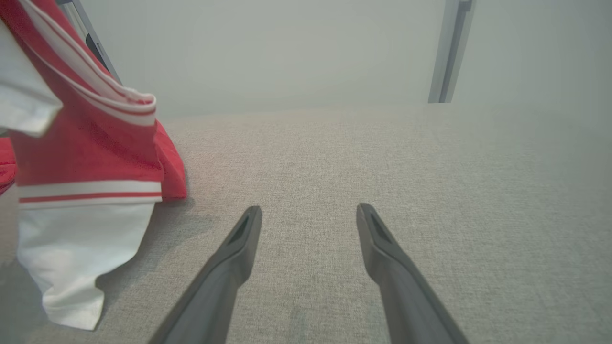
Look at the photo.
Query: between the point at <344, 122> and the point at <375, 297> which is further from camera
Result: The point at <344, 122>.
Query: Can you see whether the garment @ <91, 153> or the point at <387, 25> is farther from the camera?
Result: The point at <387, 25>.
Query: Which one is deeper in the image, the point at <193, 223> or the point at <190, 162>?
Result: The point at <190, 162>.
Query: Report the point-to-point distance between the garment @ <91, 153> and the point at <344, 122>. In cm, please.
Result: Approximately 28.4 centimetres.
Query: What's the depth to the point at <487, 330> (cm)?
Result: Approximately 12.9 centimetres.
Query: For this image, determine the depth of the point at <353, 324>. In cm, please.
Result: Approximately 13.8 centimetres.
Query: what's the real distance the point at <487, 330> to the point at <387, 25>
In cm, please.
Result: Approximately 65.0 centimetres.
